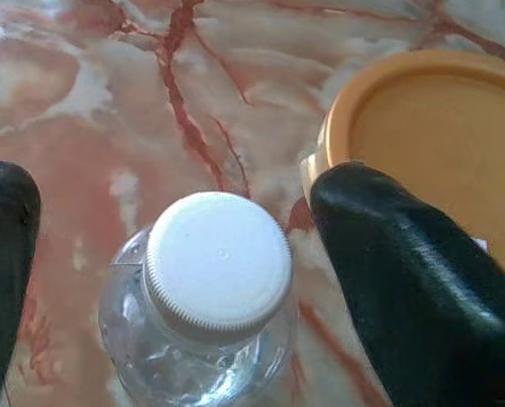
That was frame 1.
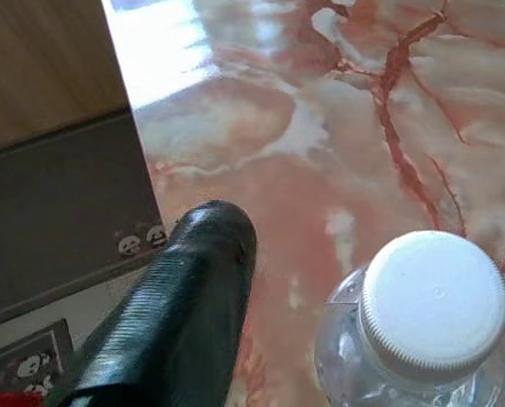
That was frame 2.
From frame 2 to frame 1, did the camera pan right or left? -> right
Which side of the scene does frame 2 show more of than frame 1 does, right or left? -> left
